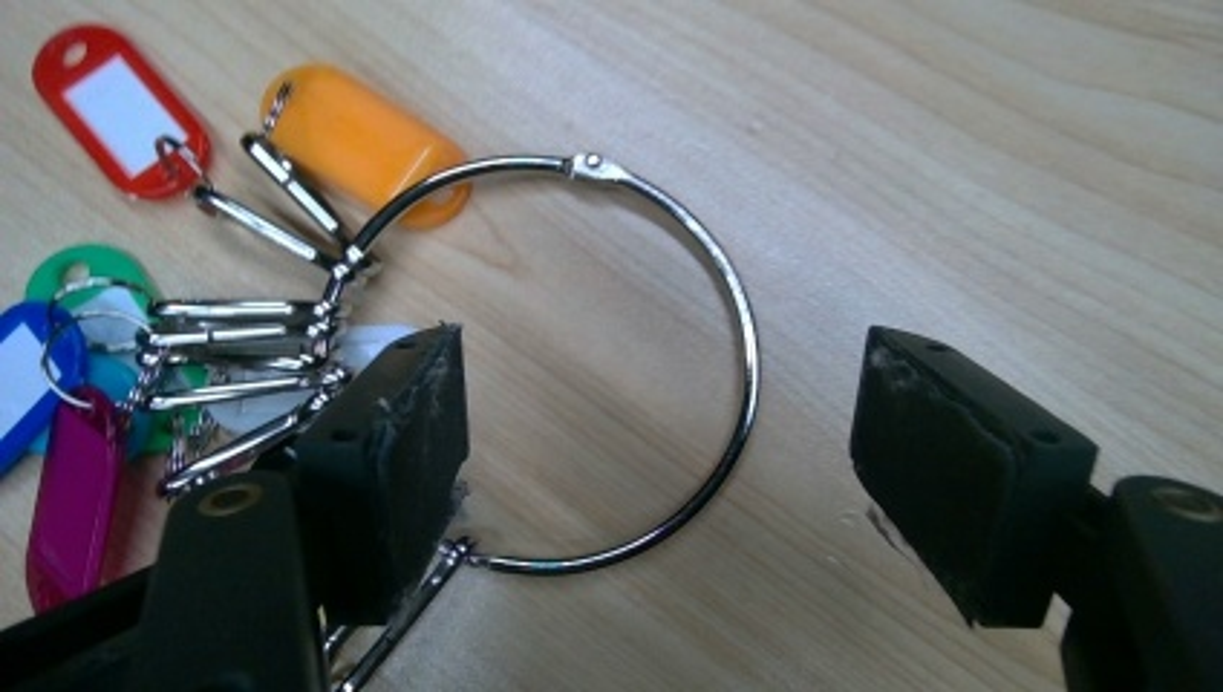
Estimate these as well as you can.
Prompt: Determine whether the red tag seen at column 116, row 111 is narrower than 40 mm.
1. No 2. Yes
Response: 2.

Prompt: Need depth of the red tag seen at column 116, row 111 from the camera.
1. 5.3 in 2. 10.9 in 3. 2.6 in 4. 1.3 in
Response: 1.

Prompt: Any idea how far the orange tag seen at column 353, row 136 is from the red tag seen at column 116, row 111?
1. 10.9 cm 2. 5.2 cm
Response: 2.

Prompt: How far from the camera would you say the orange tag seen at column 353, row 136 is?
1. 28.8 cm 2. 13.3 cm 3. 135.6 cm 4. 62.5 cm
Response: 2.

